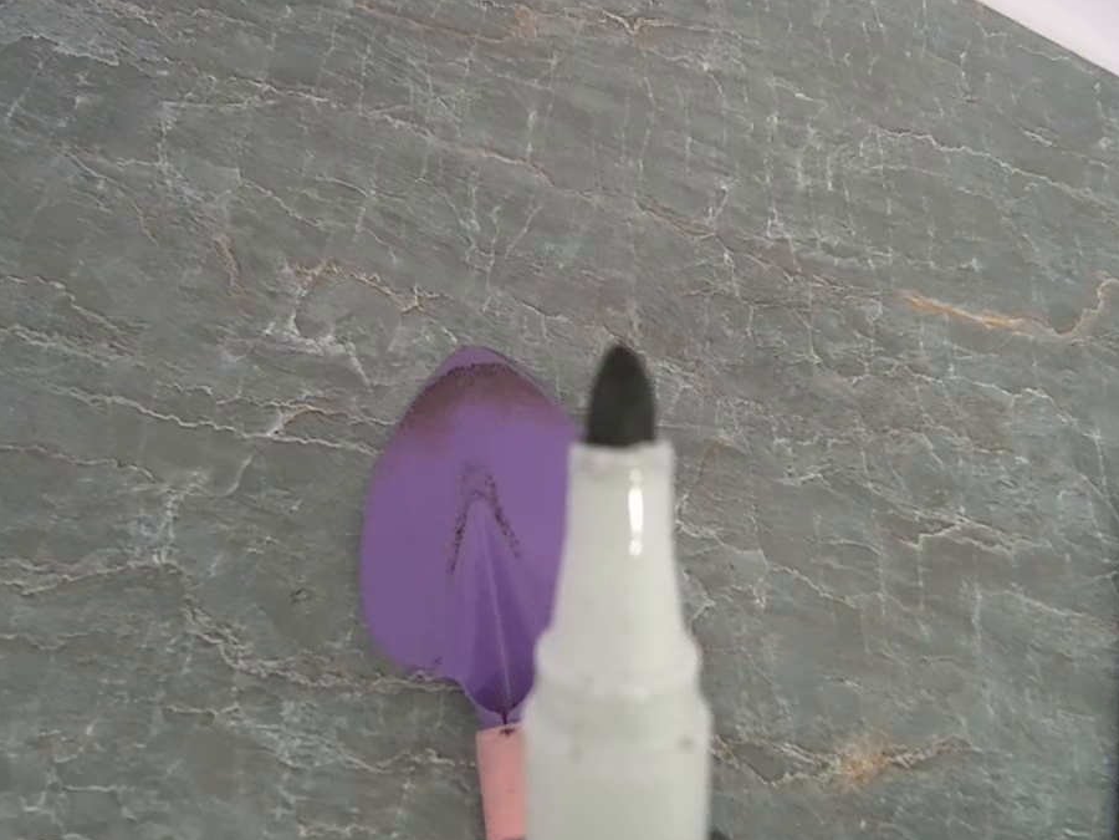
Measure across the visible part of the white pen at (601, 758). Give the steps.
True size ≈ 1.3 cm
Edge pixels: (526, 758), (710, 758)
Size in the image = 710 − 526 = 184 px
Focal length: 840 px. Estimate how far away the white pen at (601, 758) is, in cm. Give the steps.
Distance = focal length × true size / size in the image = 840 × 1.3 / 184 = 5.9 cm
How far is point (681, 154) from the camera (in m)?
0.332
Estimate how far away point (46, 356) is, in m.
0.240
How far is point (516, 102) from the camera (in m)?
0.322
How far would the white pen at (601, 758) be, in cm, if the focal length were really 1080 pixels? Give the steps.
Distance = focal length × true size / size in the image = 1080 × 1.3 / 184 = 7.6 cm
